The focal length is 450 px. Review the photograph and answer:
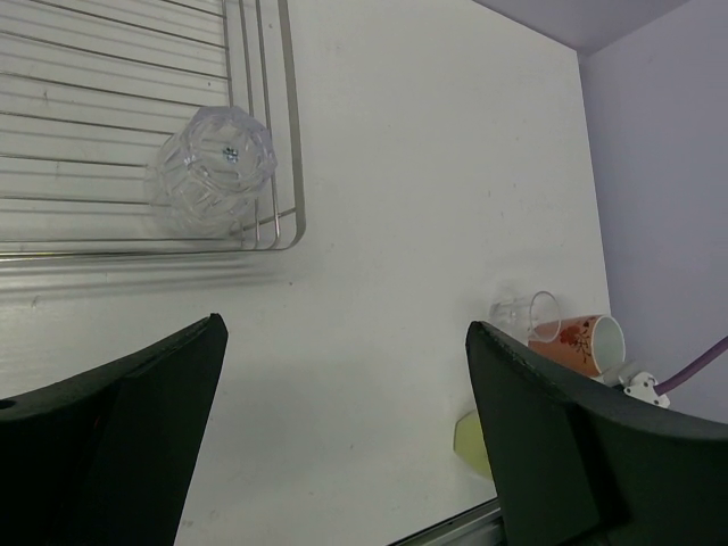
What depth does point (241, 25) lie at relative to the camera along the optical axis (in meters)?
0.443

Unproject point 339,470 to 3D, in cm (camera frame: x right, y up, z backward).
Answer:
(-2.3, -19.6, -44.7)

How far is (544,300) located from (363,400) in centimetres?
34.8

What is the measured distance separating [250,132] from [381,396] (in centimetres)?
30.5

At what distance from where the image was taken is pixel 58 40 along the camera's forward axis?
353mm

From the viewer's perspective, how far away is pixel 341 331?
0.467 m

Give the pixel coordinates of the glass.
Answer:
(211, 171)

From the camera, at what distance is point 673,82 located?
72.5 cm

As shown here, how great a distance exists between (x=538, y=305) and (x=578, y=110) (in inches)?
15.11

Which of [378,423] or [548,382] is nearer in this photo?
[548,382]

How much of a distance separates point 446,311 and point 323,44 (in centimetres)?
34.1

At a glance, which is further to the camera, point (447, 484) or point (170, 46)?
point (447, 484)

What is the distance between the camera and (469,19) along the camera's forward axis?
0.643 metres

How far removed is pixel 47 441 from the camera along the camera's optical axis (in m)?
0.067

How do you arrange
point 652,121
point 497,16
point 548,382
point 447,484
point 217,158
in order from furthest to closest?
point 652,121
point 497,16
point 447,484
point 217,158
point 548,382

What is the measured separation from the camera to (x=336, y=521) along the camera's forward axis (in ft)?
1.439

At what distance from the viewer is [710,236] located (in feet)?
2.258

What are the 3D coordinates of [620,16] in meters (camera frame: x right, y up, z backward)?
(0.429, 0.431, -0.731)
